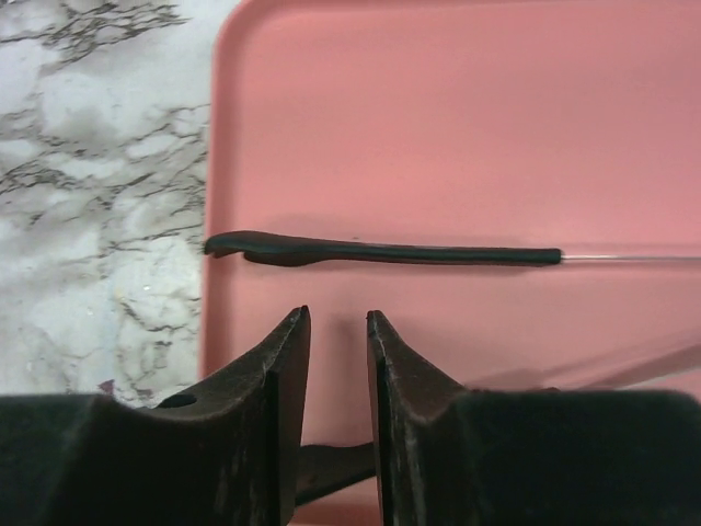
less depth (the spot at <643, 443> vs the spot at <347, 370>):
the spot at <643, 443>
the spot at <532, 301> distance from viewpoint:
168 mm
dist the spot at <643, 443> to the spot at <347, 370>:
140 mm
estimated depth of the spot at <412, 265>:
174 mm
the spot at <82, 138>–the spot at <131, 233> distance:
52 mm
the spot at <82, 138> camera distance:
195 mm
